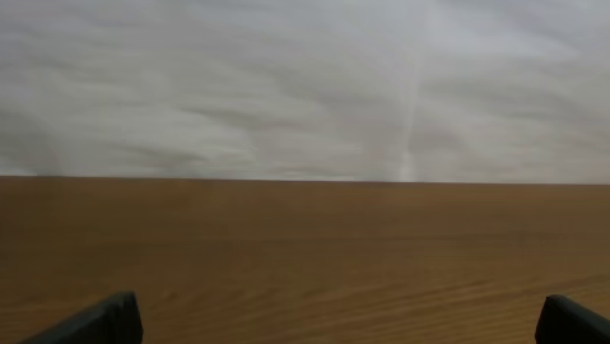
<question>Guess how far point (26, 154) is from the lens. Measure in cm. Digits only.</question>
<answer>62.2</answer>
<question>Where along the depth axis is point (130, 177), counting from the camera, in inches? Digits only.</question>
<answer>25.7</answer>
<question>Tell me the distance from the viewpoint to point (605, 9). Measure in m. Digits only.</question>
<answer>0.616</answer>
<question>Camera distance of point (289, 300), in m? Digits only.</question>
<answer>0.415</answer>
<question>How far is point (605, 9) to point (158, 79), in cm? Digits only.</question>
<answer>69.5</answer>
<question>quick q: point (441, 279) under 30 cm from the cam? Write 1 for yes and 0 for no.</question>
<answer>0</answer>
